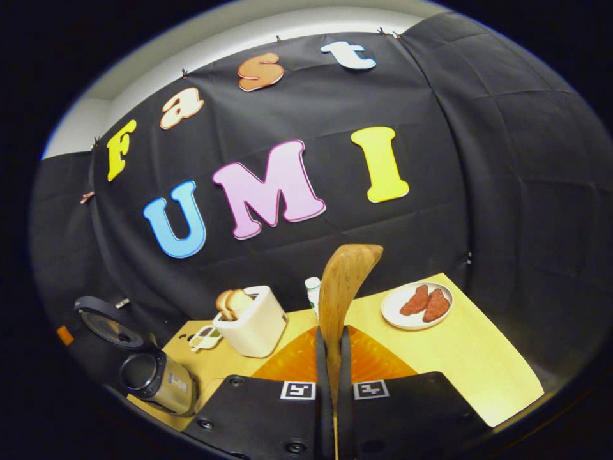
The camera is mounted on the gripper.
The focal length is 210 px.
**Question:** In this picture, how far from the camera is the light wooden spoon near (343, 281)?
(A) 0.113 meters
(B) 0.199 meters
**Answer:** A

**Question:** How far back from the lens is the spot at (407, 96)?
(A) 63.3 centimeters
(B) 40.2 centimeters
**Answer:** A

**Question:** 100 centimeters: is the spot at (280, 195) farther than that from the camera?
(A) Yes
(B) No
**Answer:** B

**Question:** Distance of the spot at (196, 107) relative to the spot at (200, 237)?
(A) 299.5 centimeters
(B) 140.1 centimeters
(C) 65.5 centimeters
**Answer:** C

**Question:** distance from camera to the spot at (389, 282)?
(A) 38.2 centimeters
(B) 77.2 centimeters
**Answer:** B

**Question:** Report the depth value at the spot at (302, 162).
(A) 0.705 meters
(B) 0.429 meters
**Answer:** A

